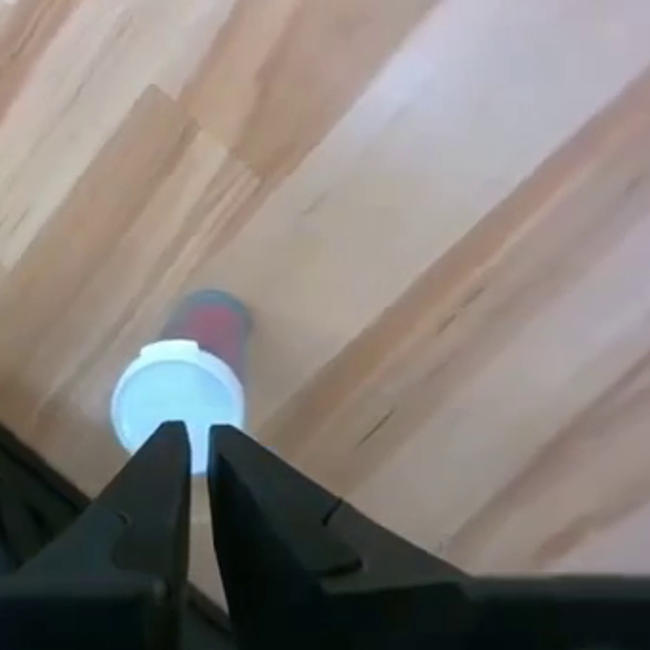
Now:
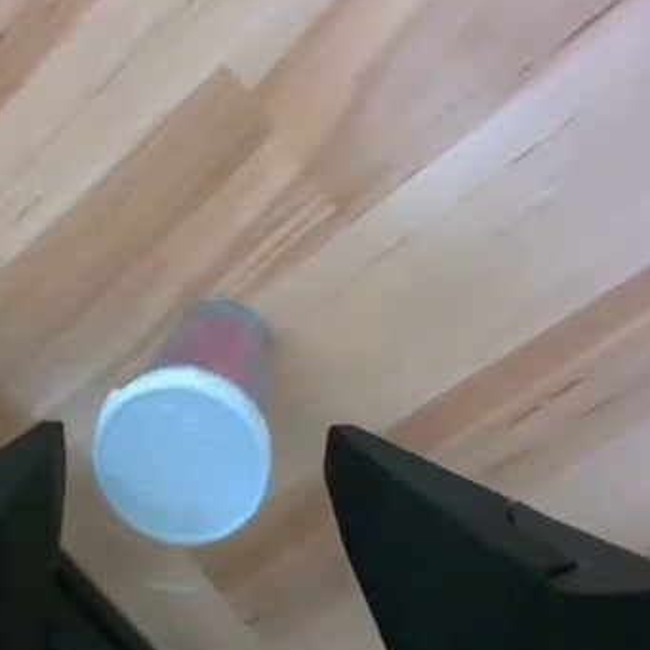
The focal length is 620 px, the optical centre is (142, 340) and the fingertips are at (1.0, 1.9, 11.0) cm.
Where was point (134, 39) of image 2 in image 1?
[81, 71]
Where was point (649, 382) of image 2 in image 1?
[537, 281]
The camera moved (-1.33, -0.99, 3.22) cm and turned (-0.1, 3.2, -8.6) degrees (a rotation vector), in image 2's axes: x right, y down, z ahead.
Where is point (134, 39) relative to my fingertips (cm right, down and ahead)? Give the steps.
In image 1: (81, 71)
Lens distortion: small
Corrected for the turn = (81, 71) rotated by (0.1, -3.2, 8.6) degrees = (87, 60)
Parallax in x = 87 - 134 = -47 px
Pixels from centre = 87 - 142 = -55 px
Depth = (focal length * move right - pixels from centre * move ahead) / parallax = (620 * (-1.33) - (-55) * 3.22) / (-47) = (-824.6 - (-177.1)) / (-47) = -647.5 / (-47) = 13.8 cm
Right of the camera = (x - centre x) * depth / focal length = (134 - 142) * 13.8 / 620 = -0.2 cm
Down from the camera = (y - centre y) * depth / focal length = (39 - 340) * 13.8 / 620 = -6.7 cm
Offset = (right, down, depth) - fingertips = (-0.2, -6.7, 13.8) - (1.0, 1.9, 11.0) = (-1.2, -8.6, 2.8) cm
Between the fingers? no
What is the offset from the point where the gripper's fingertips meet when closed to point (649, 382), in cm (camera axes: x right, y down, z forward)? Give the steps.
In image 1: (537, 281)
Lens distortion: small
Corrected for the turn = (537, 281) rotated by (0.1, -3.2, 8.6) degrees = (494, 337)
Parallax in x = 494 - 649 = -155 px
Pixels from centre = 494 - 142 = 352 px
Depth = (focal length * move right - pixels from centre * move ahead) / parallax = (620 * (-1.33) - 352 * 3.22) / (-155) = (-824.6 - 1133.44) / (-155) = -1958.04 / (-155) = 12.6 cm
Right of the camera ~ 10.5 cm
Down from the camera ~ 0.9 cm
Offset = (right, down, depth) - fingertips = (10.5, 0.9, 12.6) - (1.0, 1.9, 11.0) = (9.5, -1.0, 1.6) cm
Between the fingers? no
